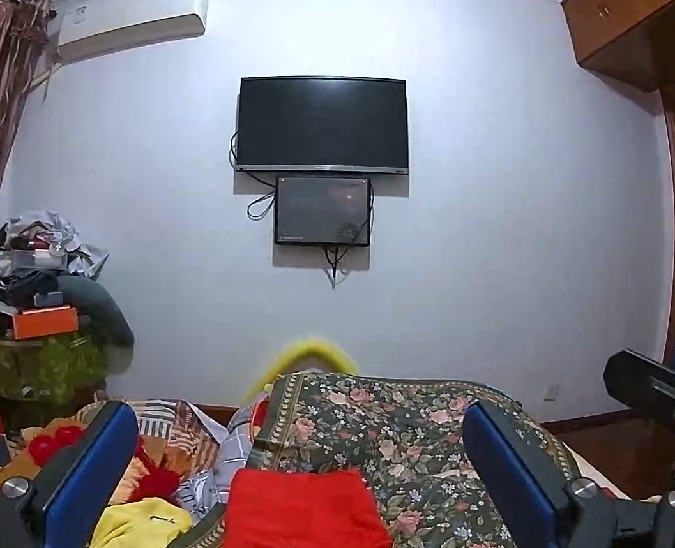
What's the z-distance of the point at 36,326 from the camera? Give it in feet.
Around 3.7 feet.
depth from camera for the point at 230,81
Give it in feet.
Around 5.2 feet.
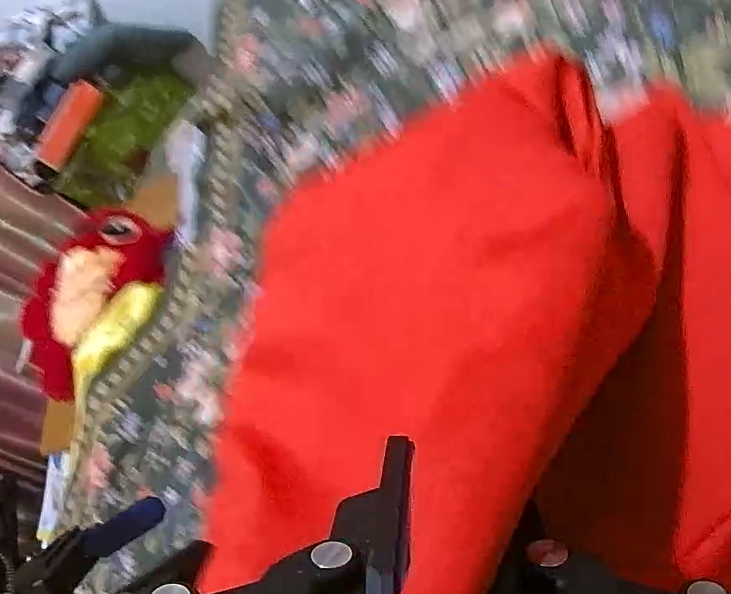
What's the z-distance of the point at 136,260 from the camera? Give it in feet.
Around 2.2 feet.
depth from camera for the point at 121,202
Give it in feet.
Around 5.4 feet.
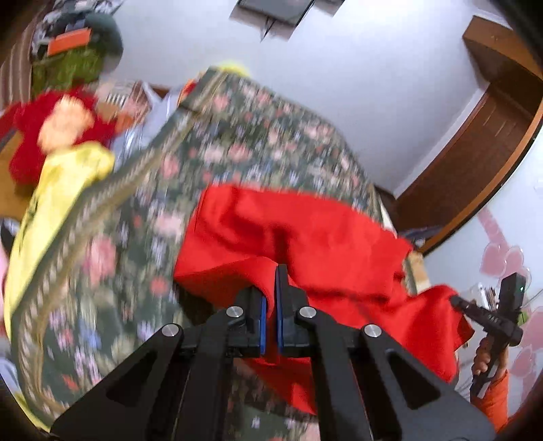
What's the z-distance of the point at 340,69 from the camera? Give it in feet.
Around 3.7 feet.
depth from camera for the point at 287,78
Give it in feet.
Around 3.9 feet.
